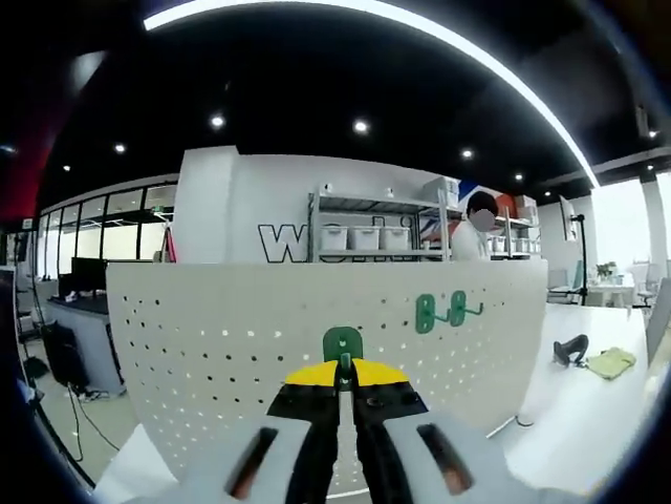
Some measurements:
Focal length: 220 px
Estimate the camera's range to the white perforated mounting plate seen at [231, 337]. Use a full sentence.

From the viewpoint of this photo, the white perforated mounting plate seen at [231, 337] is 17.9 cm away.

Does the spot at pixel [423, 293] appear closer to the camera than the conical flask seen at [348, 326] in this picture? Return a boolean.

This photo doesn't show any conical flask.

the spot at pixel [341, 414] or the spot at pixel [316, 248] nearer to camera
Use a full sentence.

Between the spot at pixel [341, 414] and the spot at pixel [316, 248], the lens is nearest to the spot at pixel [341, 414].

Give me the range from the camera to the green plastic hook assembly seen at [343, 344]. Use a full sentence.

The green plastic hook assembly seen at [343, 344] appears at a camera distance of 12.9 cm.

